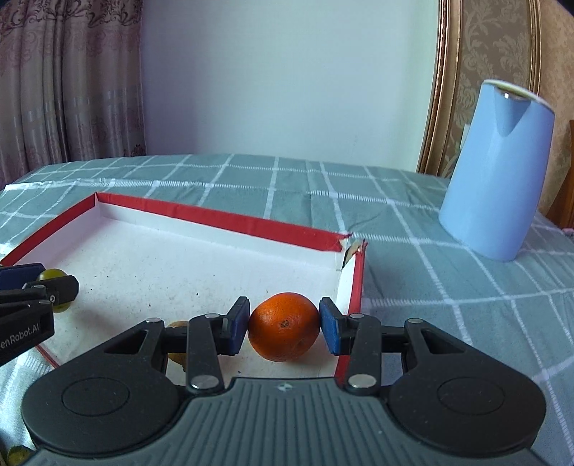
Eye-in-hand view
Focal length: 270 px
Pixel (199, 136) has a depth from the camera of 1.073 m.
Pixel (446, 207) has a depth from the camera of 0.345 m.
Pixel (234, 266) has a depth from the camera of 0.236 m.
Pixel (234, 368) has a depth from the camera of 0.156 m.
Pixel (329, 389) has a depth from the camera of 0.054 m.
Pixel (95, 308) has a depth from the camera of 0.176 m.
